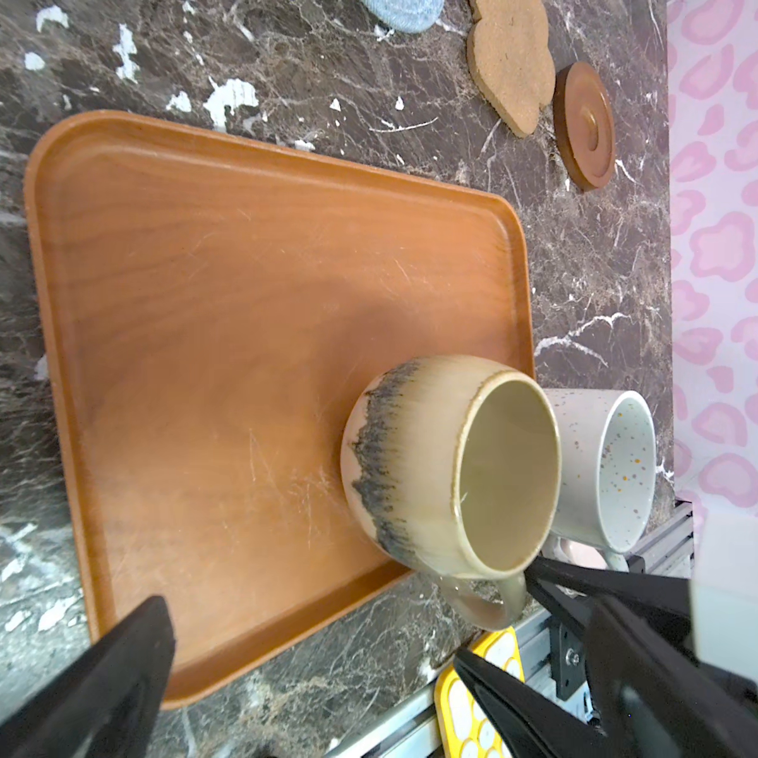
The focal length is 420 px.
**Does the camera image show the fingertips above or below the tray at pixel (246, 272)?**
below

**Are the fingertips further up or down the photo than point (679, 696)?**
up

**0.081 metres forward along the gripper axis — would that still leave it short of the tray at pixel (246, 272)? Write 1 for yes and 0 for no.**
1

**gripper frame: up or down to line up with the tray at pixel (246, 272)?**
up

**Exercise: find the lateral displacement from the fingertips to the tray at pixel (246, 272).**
left 2.3 inches

